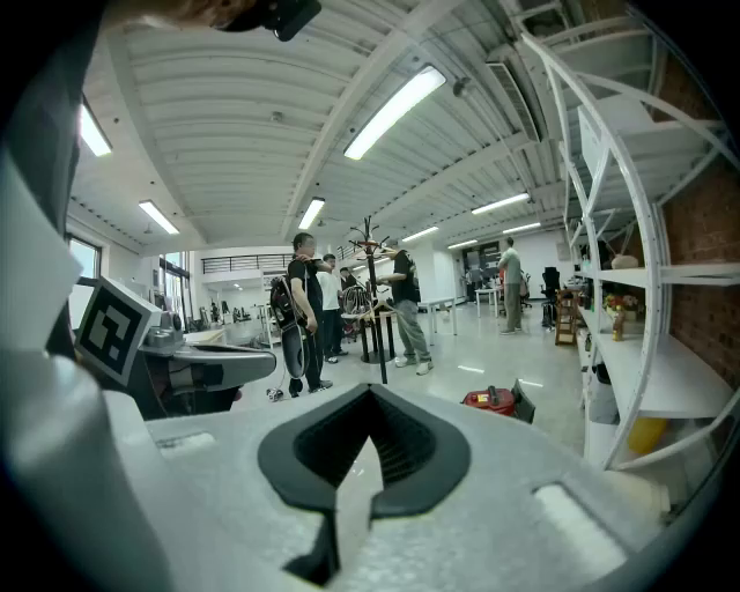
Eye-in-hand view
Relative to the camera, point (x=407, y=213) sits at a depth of 398.1 centimetres.
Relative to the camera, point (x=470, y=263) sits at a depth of 509.5 centimetres.
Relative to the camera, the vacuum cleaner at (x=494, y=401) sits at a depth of 68.5 centimetres.
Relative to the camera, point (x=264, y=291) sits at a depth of 365.2 centimetres.
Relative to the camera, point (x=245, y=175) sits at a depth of 180.5 centimetres.
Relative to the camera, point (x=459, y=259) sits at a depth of 524.8 centimetres.
